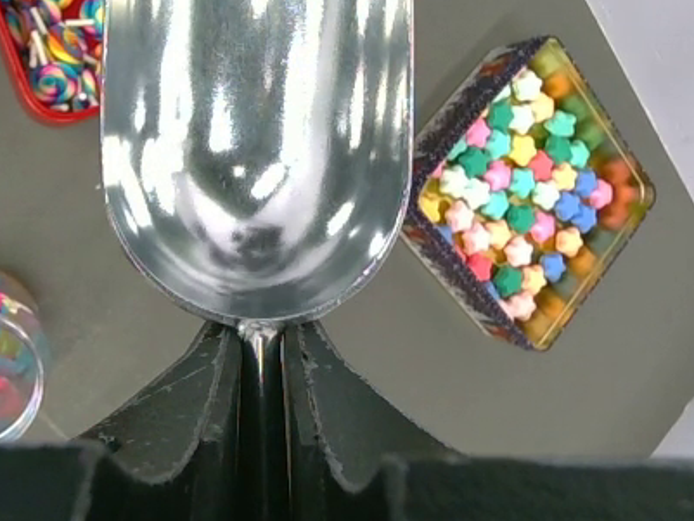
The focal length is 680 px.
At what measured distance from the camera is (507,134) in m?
0.53

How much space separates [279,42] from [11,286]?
0.975 ft

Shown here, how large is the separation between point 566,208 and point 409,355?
6.92 inches

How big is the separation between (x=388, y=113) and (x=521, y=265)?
1.441ft

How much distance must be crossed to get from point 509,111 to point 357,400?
46.5cm

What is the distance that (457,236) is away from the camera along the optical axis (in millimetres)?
518

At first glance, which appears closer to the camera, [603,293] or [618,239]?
[618,239]

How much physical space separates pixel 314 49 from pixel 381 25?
0.01 meters

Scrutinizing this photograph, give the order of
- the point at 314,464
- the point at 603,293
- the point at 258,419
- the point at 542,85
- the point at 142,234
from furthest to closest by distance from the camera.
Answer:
the point at 603,293
the point at 542,85
the point at 142,234
the point at 258,419
the point at 314,464

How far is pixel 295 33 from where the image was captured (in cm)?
11.8

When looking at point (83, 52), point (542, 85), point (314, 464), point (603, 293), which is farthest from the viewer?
point (603, 293)

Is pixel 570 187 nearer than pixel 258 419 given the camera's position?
No

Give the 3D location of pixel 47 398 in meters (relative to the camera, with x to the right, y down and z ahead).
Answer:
(-0.182, 0.084, 0.401)

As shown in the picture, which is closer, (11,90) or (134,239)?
(134,239)

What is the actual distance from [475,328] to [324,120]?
17.66 inches

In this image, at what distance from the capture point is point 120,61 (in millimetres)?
119

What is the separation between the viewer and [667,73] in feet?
1.89

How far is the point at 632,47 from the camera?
22.82 inches

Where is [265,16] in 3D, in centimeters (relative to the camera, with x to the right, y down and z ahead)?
(-1.4, -4.3, 11.6)

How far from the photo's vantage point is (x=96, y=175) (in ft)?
1.31

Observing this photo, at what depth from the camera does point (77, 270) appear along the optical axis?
1.317 feet

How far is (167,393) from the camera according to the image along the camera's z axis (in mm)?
93

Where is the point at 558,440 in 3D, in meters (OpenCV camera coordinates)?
(0.180, 0.154, 0.609)
